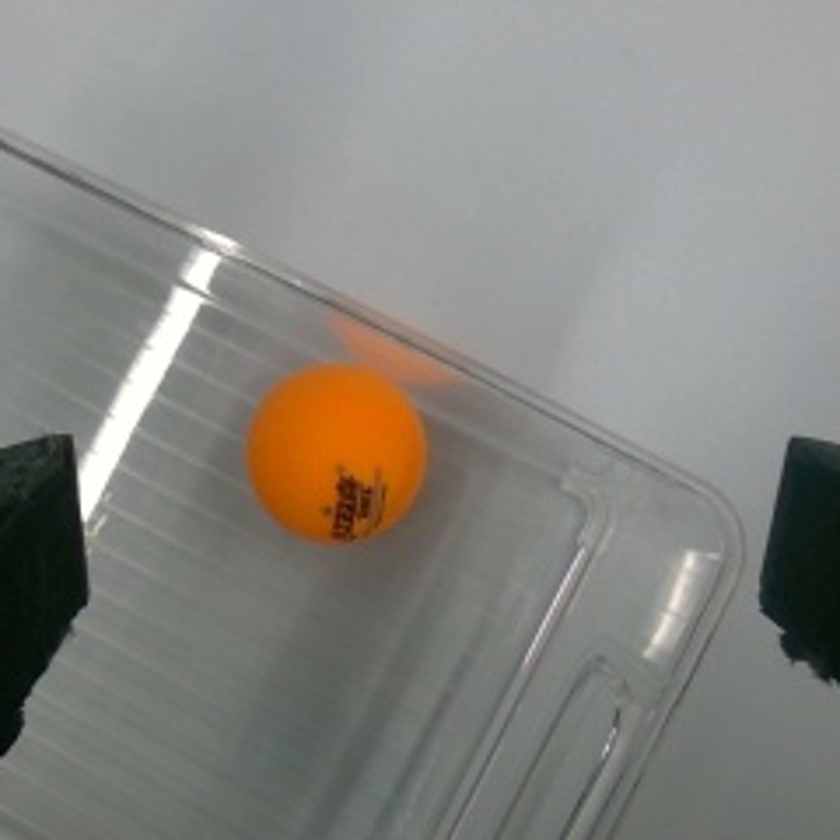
what is distance of the orange ball at [337, 449] to the camera
Use metres. -> 0.156
How wide do my fingers need to spread to hold the orange ball at [337, 449], in metres? -> 0.038
